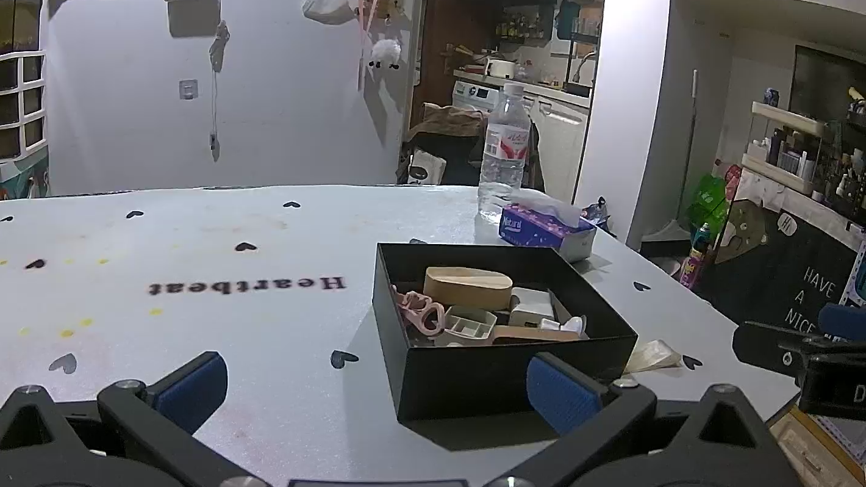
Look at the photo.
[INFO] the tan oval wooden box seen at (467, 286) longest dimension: 8.7cm
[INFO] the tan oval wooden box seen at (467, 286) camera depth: 43.2cm
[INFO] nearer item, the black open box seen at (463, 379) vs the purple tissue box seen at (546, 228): The black open box
